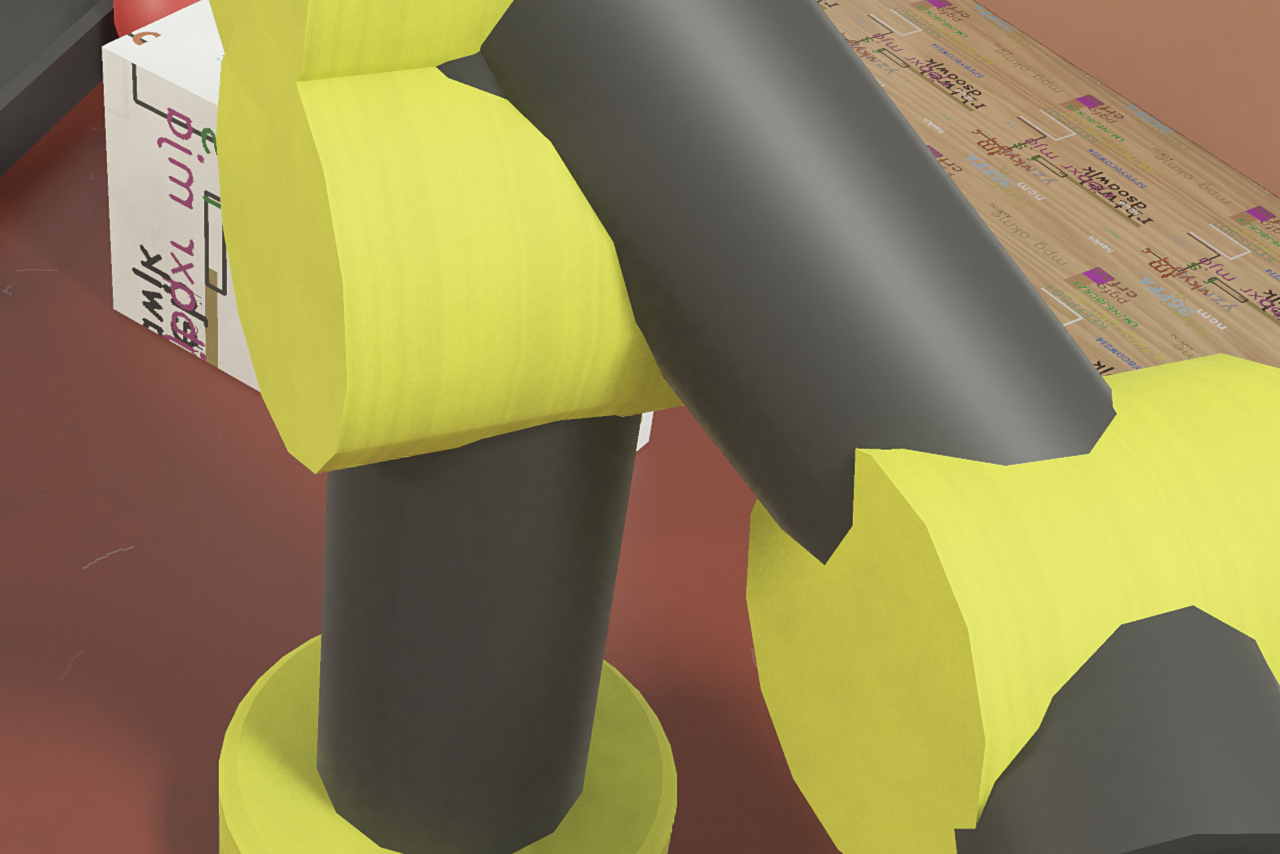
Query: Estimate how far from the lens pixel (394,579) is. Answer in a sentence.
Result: By my estimate, pixel (394,579) is 0.41 meters from the camera.
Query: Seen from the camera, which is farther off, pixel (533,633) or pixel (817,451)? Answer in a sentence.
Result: Ranking pixel (533,633) and pixel (817,451) by depth, the farther comes out as pixel (533,633).
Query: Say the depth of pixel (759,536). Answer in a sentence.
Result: Looking through the camera, pixel (759,536) is about 0.39 meters away.
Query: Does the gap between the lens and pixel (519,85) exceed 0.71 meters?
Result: no
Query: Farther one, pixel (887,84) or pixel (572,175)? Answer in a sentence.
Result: Out of pixel (887,84) and pixel (572,175), the one further from the camera is pixel (887,84).
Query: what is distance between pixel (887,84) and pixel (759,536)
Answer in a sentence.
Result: A straight line from pixel (887,84) to pixel (759,536) would be 2.07 meters long.
